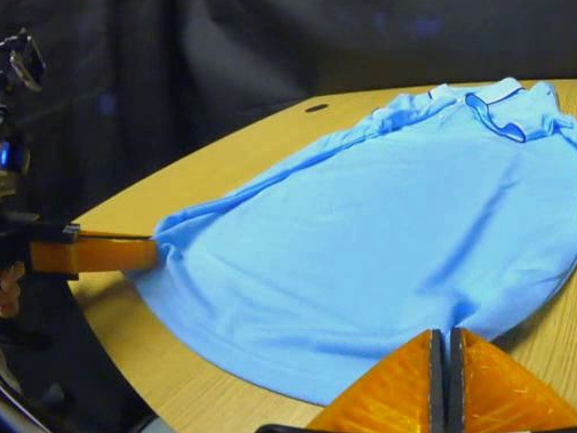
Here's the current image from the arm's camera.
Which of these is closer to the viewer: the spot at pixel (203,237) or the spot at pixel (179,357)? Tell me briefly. The spot at pixel (179,357) is in front.
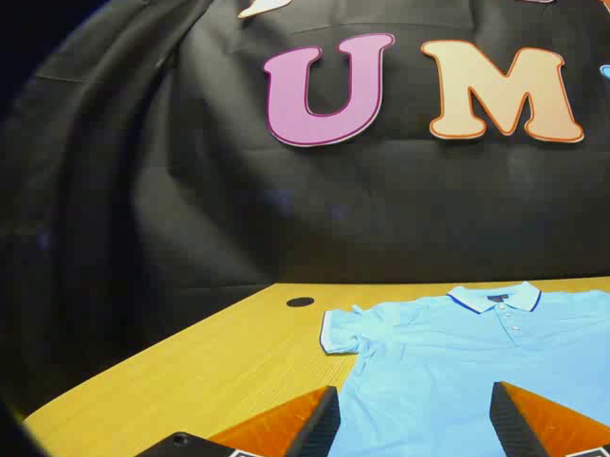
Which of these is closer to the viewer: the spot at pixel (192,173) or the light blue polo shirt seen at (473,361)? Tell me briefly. The light blue polo shirt seen at (473,361) is in front.
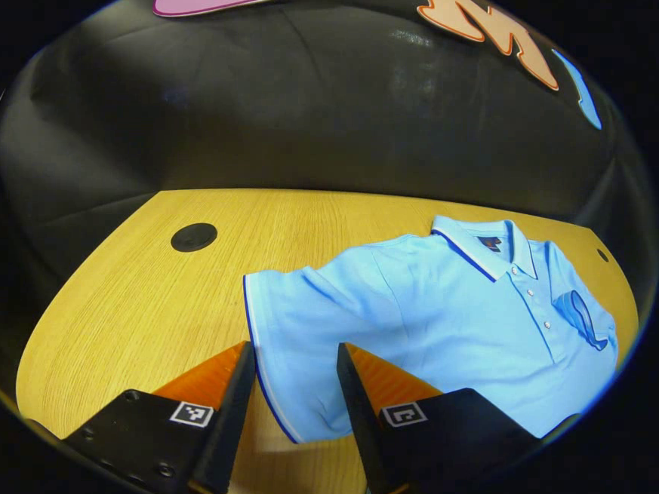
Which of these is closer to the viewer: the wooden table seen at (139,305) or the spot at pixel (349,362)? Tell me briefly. The spot at pixel (349,362) is in front.
